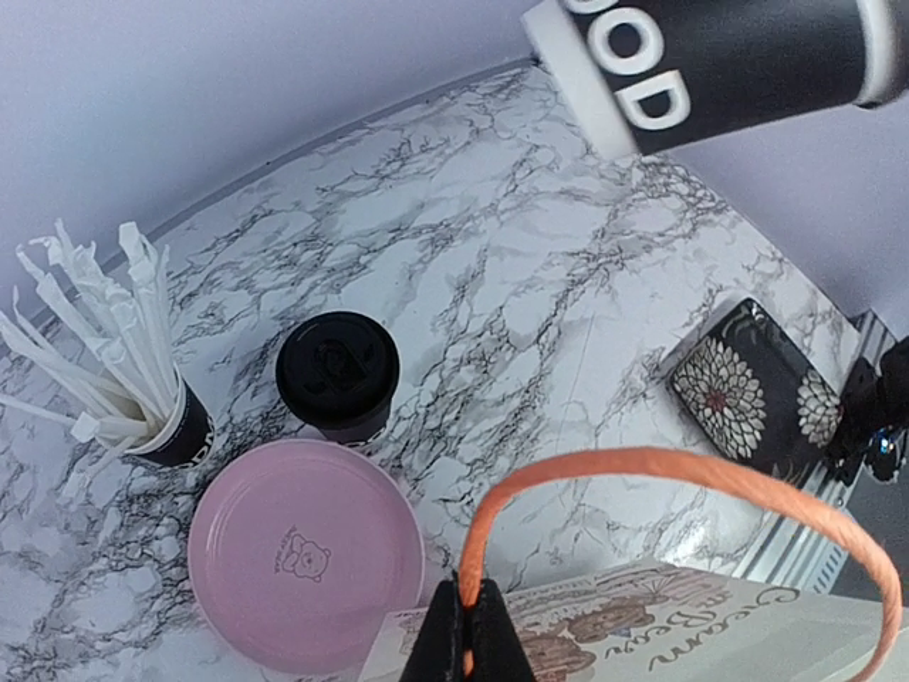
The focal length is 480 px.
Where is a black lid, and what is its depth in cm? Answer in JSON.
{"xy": [338, 365], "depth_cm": 31.8}
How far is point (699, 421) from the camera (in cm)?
42.8
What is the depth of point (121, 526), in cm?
35.2
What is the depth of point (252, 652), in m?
0.30
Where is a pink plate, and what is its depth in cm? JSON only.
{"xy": [307, 543], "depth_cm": 36.6}
